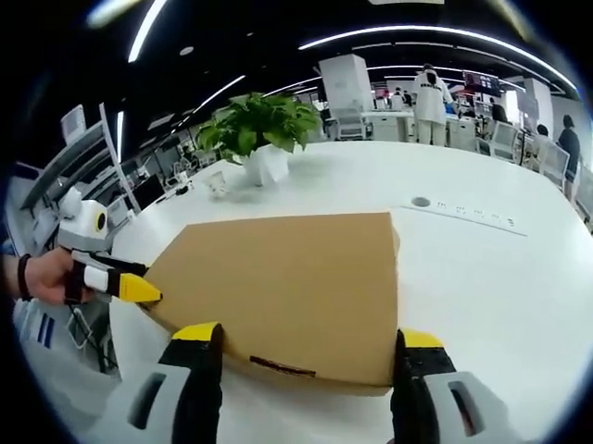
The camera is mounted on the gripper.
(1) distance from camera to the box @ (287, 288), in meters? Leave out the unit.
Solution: 0.126
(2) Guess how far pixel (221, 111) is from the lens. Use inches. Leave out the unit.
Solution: 15.7
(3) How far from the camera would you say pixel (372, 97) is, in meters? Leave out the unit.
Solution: 4.327
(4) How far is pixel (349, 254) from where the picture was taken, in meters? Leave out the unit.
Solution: 0.137
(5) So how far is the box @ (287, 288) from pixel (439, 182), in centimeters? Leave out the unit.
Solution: 47.2
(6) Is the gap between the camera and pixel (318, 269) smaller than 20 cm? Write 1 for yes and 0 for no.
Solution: 1
